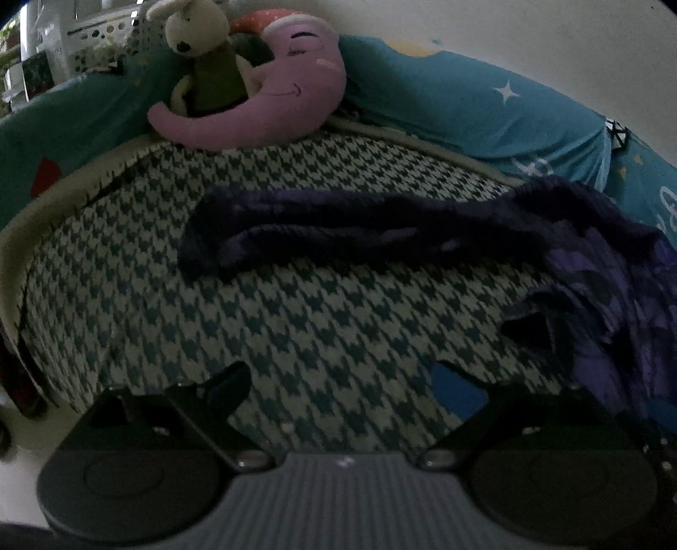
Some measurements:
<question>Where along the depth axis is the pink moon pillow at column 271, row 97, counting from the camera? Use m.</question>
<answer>0.354</answer>
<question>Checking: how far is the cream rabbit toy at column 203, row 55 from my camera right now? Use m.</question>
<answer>0.359</answer>
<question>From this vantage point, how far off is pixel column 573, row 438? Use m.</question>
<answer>0.058</answer>
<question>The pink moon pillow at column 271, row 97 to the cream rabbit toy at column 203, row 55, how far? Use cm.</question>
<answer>17.2</answer>
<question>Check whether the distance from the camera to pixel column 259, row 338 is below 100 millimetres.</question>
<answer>no</answer>
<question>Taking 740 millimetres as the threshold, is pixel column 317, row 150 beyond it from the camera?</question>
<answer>no</answer>
